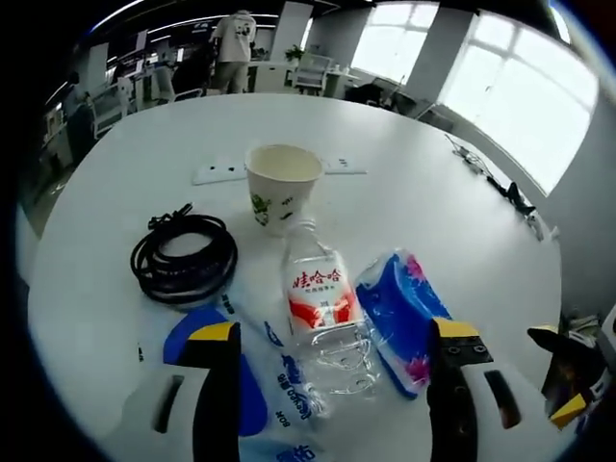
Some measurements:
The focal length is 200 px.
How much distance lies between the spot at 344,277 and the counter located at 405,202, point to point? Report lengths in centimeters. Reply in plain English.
Best guess: 23.7 centimetres.
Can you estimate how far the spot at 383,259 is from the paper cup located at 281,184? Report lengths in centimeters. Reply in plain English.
roughly 11.6 centimetres
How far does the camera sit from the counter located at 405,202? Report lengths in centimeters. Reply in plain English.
Roughly 33.0 centimetres.
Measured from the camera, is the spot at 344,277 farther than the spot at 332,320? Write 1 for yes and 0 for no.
1
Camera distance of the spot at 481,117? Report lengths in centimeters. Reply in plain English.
Maybe 147.9 centimetres.
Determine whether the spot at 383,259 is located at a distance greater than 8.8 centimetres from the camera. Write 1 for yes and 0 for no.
1
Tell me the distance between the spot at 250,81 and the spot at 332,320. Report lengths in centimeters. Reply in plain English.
About 299.0 centimetres.
